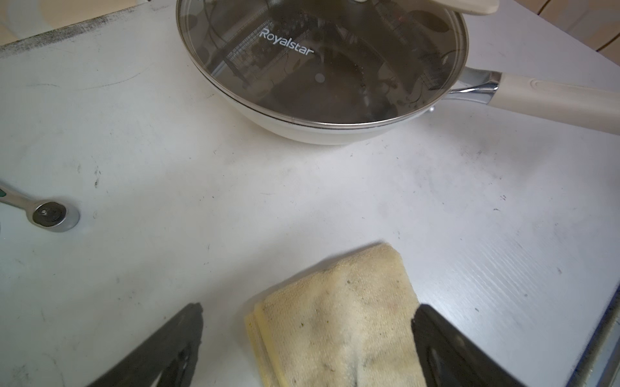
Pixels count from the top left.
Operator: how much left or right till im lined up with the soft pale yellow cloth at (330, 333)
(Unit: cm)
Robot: 1.8 centimeters right
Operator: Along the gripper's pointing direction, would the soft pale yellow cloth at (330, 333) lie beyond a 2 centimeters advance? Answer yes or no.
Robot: yes
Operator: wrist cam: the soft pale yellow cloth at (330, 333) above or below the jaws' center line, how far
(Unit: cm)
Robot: 8.9 centimeters down
